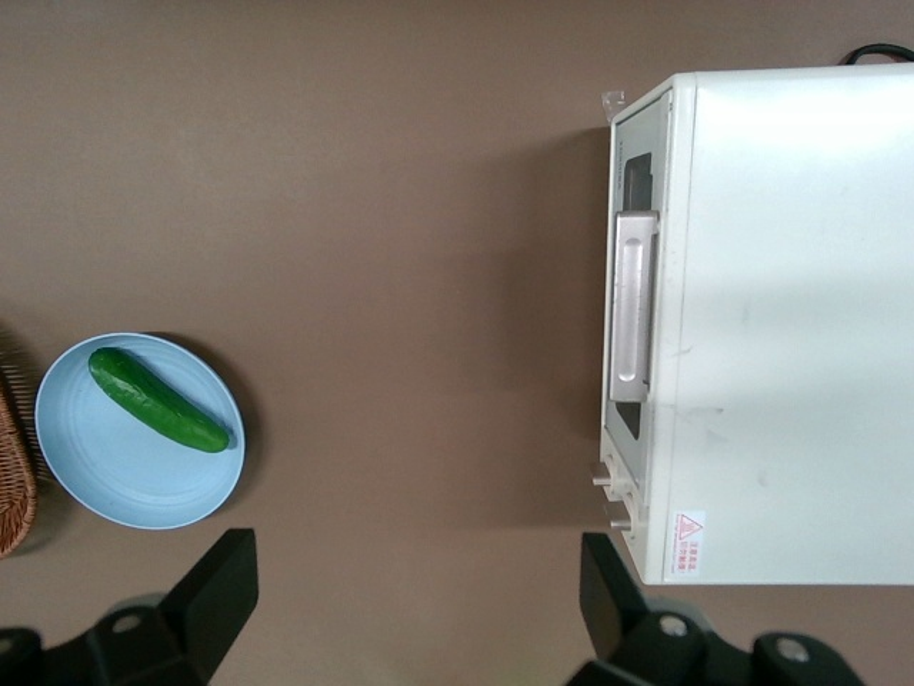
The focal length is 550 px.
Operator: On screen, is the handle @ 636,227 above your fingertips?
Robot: yes
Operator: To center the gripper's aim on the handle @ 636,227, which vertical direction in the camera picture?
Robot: up
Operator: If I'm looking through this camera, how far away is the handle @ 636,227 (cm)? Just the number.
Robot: 36.5
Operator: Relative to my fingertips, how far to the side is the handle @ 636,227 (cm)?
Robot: right: 12.3
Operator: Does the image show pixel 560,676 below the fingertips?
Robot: yes
